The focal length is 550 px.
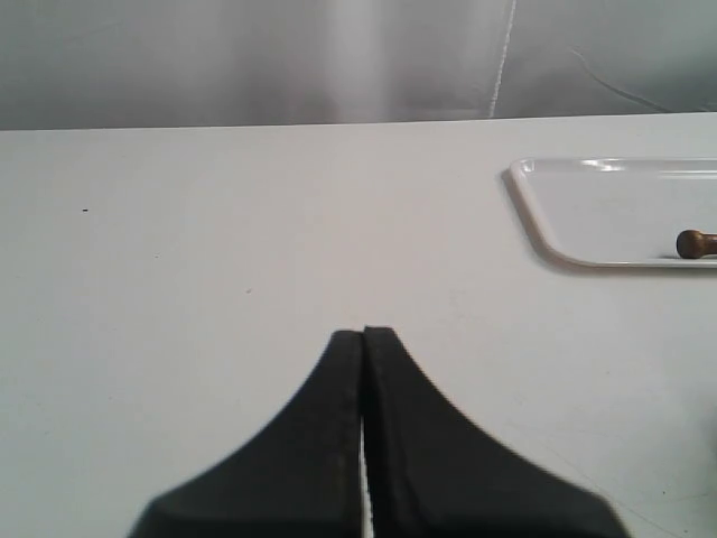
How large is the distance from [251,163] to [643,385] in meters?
0.40

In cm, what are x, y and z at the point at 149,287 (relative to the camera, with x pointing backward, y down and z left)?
(-41.5, 3.2, 15.5)

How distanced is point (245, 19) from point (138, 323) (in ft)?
1.18

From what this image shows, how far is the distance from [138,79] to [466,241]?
1.386 feet

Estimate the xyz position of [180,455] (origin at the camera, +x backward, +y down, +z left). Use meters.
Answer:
(-0.306, 0.116, 0.097)

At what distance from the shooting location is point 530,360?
354 mm

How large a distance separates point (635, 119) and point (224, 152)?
18.36 inches

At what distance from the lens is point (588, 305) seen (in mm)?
394

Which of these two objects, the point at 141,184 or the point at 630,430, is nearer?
the point at 630,430

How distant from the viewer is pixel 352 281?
0.41 m

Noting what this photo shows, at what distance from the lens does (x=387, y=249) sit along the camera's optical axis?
0.45 m

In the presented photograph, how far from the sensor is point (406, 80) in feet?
2.13

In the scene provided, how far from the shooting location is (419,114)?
681 millimetres

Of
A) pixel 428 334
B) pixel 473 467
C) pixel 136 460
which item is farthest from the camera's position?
pixel 428 334

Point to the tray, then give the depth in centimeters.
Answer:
(605, 207), 49.1 centimeters

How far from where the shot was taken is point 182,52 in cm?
61.2

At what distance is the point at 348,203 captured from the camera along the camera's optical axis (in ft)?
1.65

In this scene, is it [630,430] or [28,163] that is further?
[28,163]
